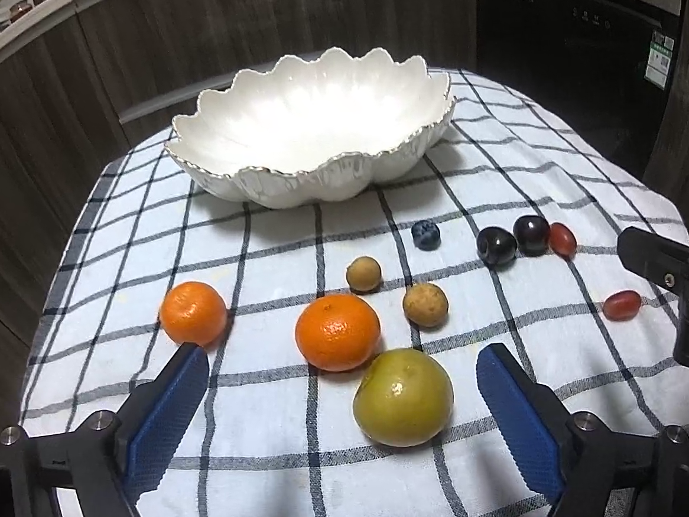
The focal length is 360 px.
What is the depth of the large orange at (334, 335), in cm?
19.1
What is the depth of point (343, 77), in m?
0.427
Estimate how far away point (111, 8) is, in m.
0.590
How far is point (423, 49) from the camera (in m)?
0.863
